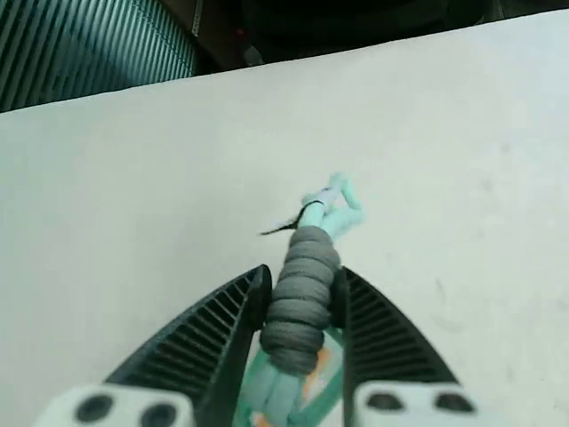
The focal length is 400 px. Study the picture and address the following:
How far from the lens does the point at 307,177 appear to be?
1.188 ft

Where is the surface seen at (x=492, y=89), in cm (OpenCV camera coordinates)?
(17.4, -9.6, 33.0)

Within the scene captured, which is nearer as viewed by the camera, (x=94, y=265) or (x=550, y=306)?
(x=550, y=306)

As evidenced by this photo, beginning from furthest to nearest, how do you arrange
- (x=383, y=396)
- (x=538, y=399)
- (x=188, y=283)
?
(x=188, y=283), (x=538, y=399), (x=383, y=396)

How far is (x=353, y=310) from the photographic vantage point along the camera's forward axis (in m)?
0.11

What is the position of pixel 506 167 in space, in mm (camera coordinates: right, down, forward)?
(175, -30, 312)

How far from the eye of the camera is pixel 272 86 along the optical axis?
39.7 centimetres

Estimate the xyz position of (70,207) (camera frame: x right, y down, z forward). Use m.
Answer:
(-0.226, 0.001, 0.439)

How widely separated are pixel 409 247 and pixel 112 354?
11.18 inches

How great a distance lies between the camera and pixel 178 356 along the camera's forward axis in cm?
9.1

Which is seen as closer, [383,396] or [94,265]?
[383,396]

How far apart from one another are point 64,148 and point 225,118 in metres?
0.20

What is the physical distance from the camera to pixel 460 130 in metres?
0.33

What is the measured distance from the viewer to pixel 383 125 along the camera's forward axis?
0.35 metres

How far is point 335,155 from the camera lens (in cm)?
35.9

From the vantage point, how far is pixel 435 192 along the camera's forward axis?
0.32m

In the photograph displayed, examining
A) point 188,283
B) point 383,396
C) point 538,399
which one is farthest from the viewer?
point 188,283

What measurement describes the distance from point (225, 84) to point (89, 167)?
0.18m

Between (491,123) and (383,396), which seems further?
(491,123)

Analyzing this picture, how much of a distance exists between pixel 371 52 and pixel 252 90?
11.9 cm

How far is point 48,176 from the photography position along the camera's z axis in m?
0.46

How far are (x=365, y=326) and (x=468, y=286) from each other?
233 mm

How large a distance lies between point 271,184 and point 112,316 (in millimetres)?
198
